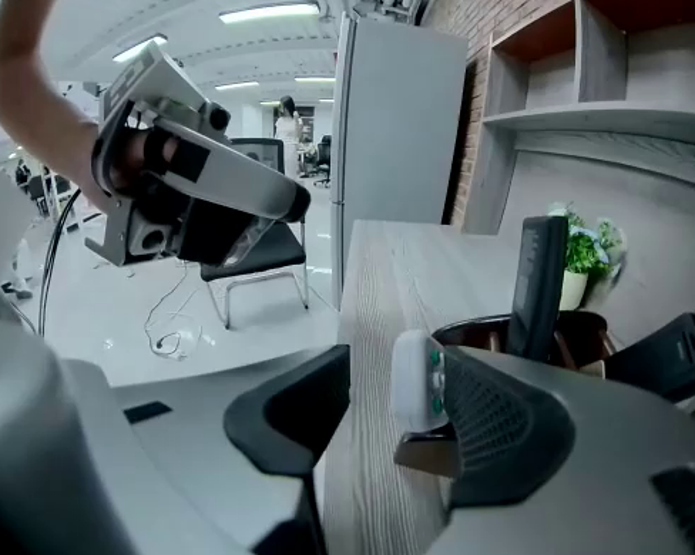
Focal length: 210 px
[request] depth from camera for point (537, 64)
[cm] Tell me briefly.
[reply] Maybe 25.1 cm.
[request] Estimate, in the real 3D scene, the distance from point (416, 218) to point (252, 226). [cm] Tell me briefly.
[reply] Best guess: 93.5 cm.
[request] Which is closer to the camera if you compare point (416, 218) and point (252, 226)? Tell me briefly.
[reply] Point (252, 226), it seems.
[request] Checking: how far is point (544, 346) from point (482, 144) in cm? Tell me briefly.
[reply] ~56.3 cm
[request] I'd like to know the distance between point (239, 104) and point (537, 64). [cm] Tell me briefly.
[reply] About 596.7 cm, straight-line.
